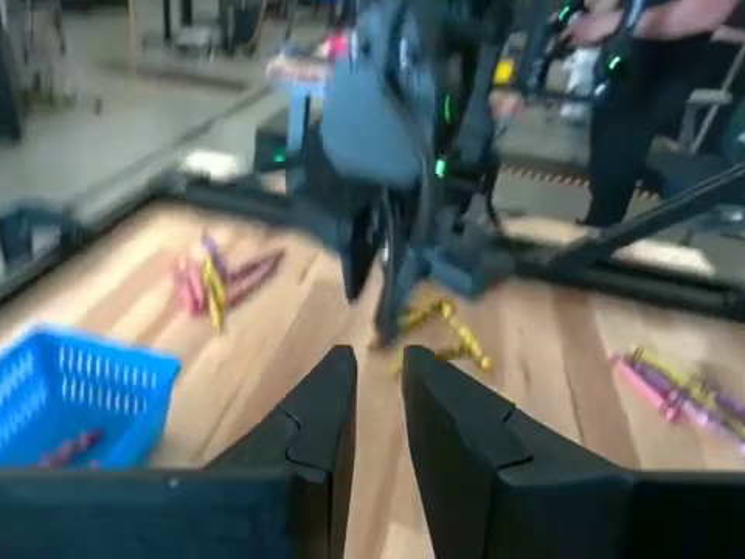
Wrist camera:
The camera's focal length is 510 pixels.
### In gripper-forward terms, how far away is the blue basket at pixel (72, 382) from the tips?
Around 214 mm.

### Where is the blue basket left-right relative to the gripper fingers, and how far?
201 mm to the left.

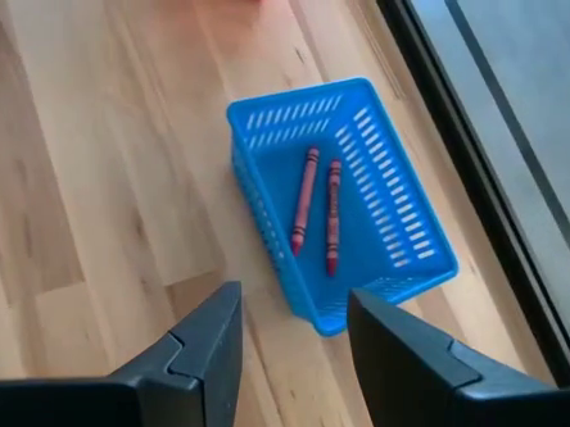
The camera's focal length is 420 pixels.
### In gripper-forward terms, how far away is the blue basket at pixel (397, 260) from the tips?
Around 189 mm.

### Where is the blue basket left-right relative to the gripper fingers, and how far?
86 mm to the right.

